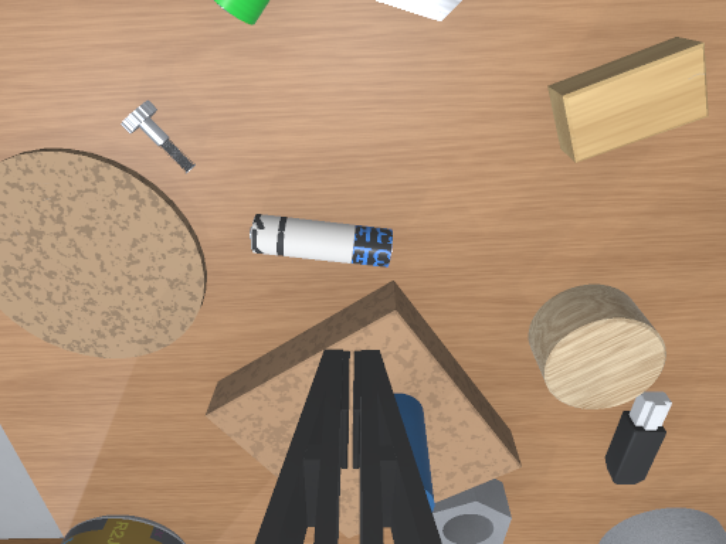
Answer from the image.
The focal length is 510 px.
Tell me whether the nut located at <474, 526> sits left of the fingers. Nope.
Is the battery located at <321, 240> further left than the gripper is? Yep.
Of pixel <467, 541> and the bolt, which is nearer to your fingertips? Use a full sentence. From the fingertips, the nearer of pixel <467, 541> and the bolt is the bolt.
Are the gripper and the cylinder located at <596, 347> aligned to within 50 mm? Nope.
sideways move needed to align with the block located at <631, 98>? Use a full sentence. The horizontal offset in the image from the tool tip to the block located at <631, 98> is 82 mm to the right.
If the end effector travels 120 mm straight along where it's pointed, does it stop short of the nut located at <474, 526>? Nope.
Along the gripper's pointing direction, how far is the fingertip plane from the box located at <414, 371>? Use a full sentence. The box located at <414, 371> lies ahead of the gripper tips, along the gripper axis, by 77 mm.
